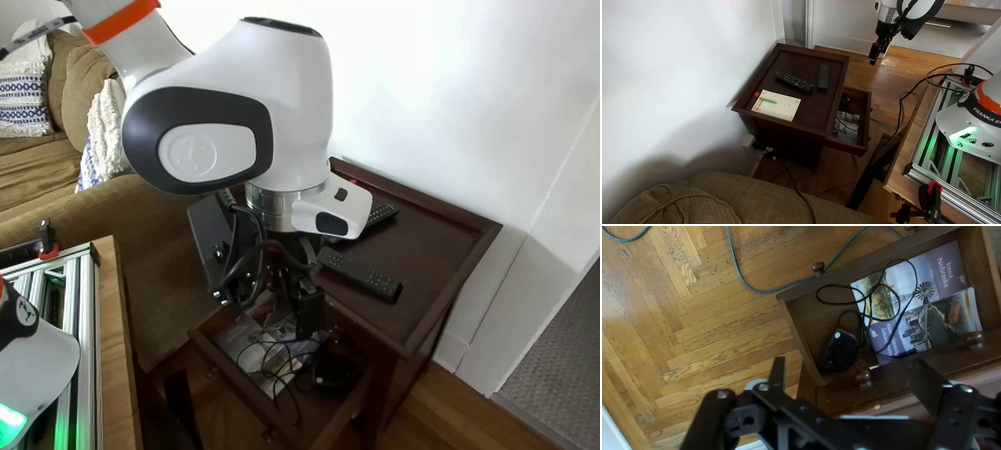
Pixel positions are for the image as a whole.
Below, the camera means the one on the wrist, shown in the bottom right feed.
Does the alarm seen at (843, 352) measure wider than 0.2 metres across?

No

